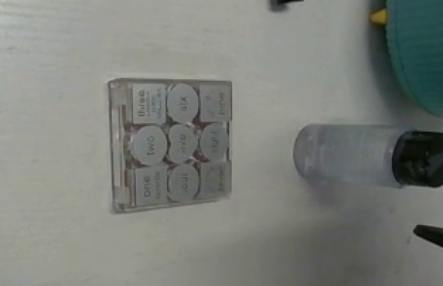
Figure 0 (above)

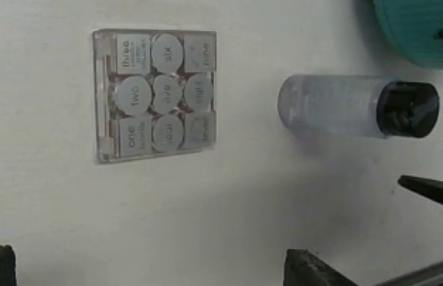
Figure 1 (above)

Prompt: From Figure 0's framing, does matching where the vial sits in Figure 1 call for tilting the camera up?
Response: no

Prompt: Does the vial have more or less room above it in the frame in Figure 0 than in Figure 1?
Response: more

